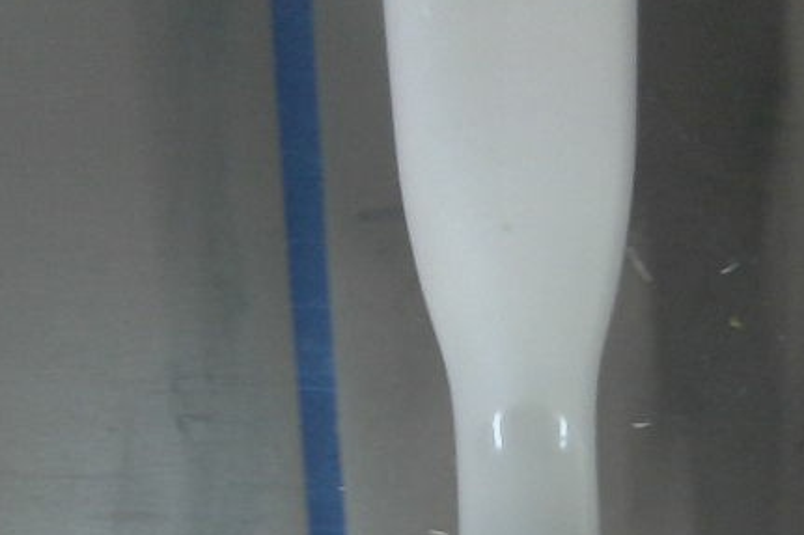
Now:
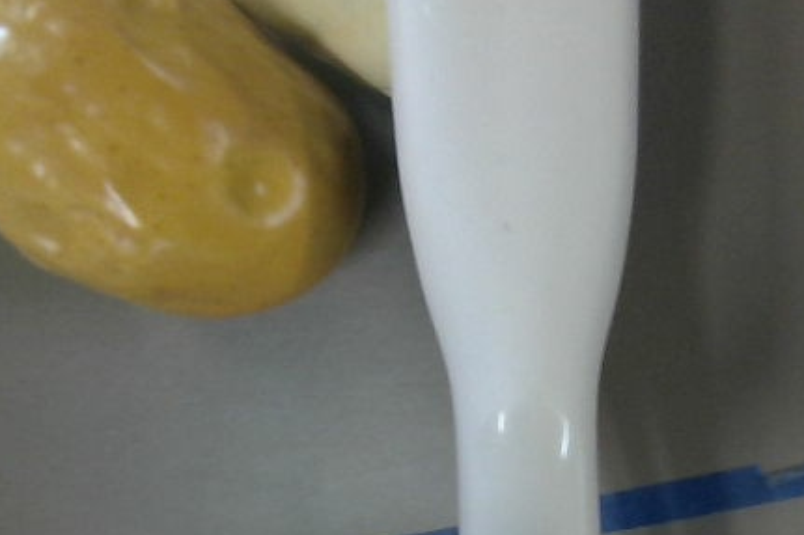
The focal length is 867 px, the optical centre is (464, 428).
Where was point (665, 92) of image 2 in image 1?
out of view
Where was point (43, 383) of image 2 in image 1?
out of view
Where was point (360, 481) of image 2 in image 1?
out of view
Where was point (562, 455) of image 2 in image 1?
moved
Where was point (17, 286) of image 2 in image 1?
out of view
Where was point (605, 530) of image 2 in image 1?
out of view
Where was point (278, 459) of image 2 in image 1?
out of view
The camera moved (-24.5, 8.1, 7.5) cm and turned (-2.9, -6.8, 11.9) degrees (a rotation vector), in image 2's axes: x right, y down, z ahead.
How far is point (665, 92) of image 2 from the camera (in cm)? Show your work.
In image 1: out of view, so can't triangulate
Estimated depth ≈ 17.9 cm
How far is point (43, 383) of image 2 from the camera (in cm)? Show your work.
In image 1: out of view, so can't triangulate
Estimated depth ≈ 21.6 cm
